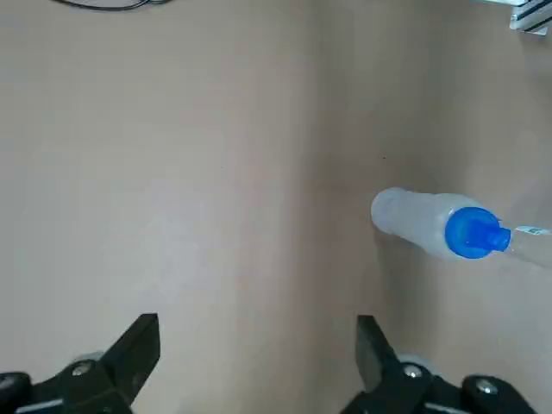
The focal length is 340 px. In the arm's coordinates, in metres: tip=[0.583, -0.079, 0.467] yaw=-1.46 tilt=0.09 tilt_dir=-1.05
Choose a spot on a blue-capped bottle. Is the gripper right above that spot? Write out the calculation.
Blue-capped bottle: at (451, 226)
Where the gripper would land: (255, 216)
Error right in the picture ≈ 0.235 m
Error up in the picture ≈ 0.010 m, ignoring height (the point only appears below the landing spot because of the viewpoint)
Picture right, in the arm's axes = (cos(yaw), sin(yaw)) = (cos(-1.46), sin(-1.46)) = (0.111, -0.994)
Picture up, in the arm's axes = (-sin(yaw), cos(yaw)) = (0.994, 0.111)
Move = error right × picture right + error up × picture up = 0.235 × (0.111, -0.994) + 0.010 × (0.994, 0.111) = (0.036, -0.232) m
New position = tip + move = (0.583, -0.079) + (0.036, -0.232) = (0.619, -0.311) m
Distance to move = √(0.036² + (-0.232)²) = 0.235 m
Lined up (within 0.02 m)? 0.235 ≥ 0.02, so no
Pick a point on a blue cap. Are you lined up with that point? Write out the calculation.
Blue cap: at (474, 233)
Where the gripper would land: (255, 216)
Error right in the picture ≈ 0.252 m
Error up in the picture ≈ 0.005 m, ignoring height (the point only appears below the landing spot because of the viewpoint)
Picture right, in the arm's axes = (cos(yaw), sin(yaw)) = (cos(-1.46), sin(-1.46)) = (0.111, -0.994)
Picture up, in the arm's axes = (-sin(yaw), cos(yaw)) = (0.994, 0.111)
Move = error right × picture right + error up × picture up = 0.252 × (0.111, -0.994) + 0.005 × (0.994, 0.111) = (0.033, -0.250) m
New position = tip + move = (0.583, -0.079) + (0.033, -0.250) = (0.616, -0.329) m
Distance to move = √(0.033² + (-0.250)²) = 0.252 m
Lined up (within 0.02 m)? 0.252 ≥ 0.02, so no
